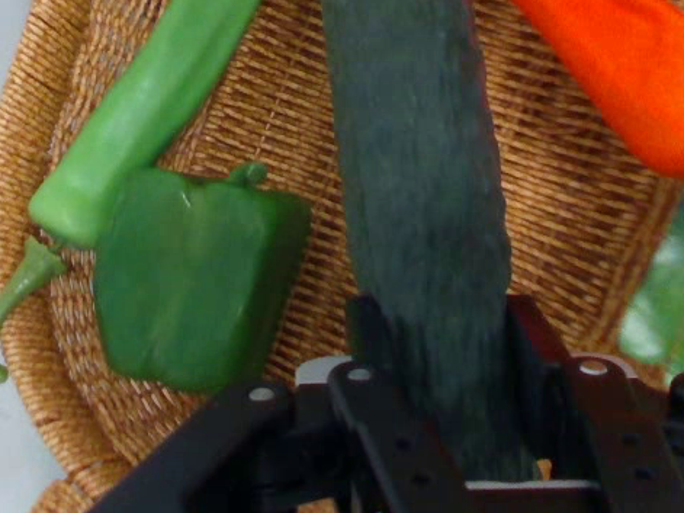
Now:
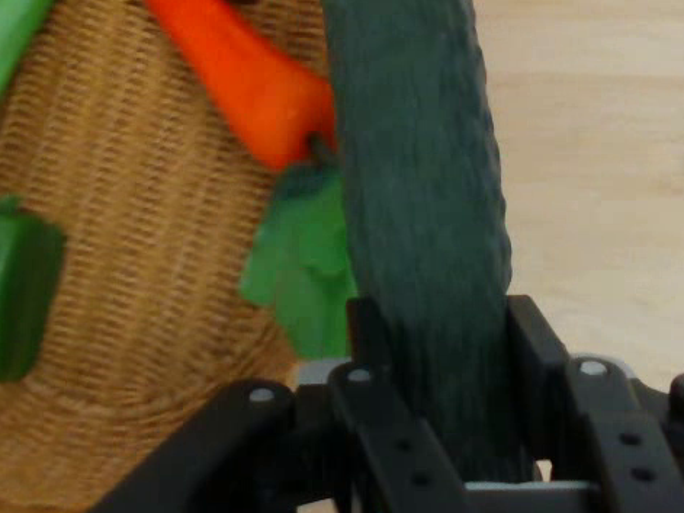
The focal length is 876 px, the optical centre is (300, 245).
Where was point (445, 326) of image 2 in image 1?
moved
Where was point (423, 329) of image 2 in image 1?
moved
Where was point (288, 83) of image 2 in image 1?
out of view
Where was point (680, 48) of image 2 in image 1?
out of view
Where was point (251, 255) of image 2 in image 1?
[646, 292]
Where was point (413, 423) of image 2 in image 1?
on the gripper
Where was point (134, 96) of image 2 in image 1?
hidden
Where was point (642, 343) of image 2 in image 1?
out of view
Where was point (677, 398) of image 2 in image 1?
on the gripper
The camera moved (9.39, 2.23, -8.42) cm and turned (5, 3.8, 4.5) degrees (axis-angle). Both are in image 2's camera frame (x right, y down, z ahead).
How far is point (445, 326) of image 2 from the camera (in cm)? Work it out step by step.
In image 1: it moved, so can't triangulate
Estimated depth ≈ 17.8 cm
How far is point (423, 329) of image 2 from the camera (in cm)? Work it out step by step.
In image 1: it moved, so can't triangulate
Estimated depth ≈ 17.9 cm
